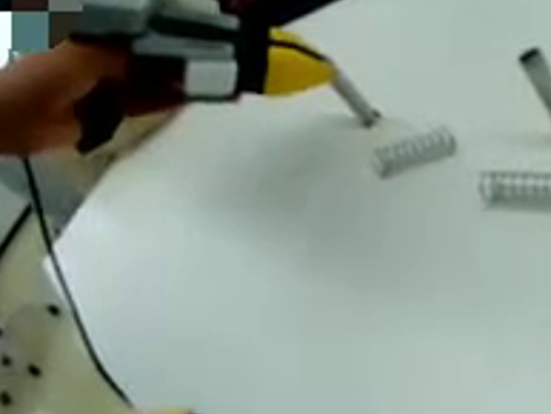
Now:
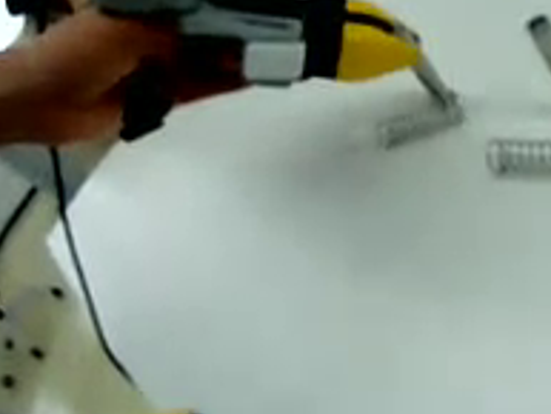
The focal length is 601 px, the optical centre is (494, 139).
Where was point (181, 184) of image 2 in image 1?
[169, 206]
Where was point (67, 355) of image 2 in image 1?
[63, 372]
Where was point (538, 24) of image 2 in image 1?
[530, 56]
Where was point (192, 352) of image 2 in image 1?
[190, 378]
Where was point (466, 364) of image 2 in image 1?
[460, 394]
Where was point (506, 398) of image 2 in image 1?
out of view
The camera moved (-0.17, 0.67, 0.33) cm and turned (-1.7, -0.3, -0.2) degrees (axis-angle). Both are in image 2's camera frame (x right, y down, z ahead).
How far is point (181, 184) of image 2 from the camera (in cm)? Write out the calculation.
In image 1: (169, 206)
Lens distortion: too large to triangulate
Depth ≈ 46.7 cm
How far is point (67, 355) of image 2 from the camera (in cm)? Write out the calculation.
In image 1: (63, 372)
Lens distortion: too large to triangulate
Depth ≈ 181.8 cm
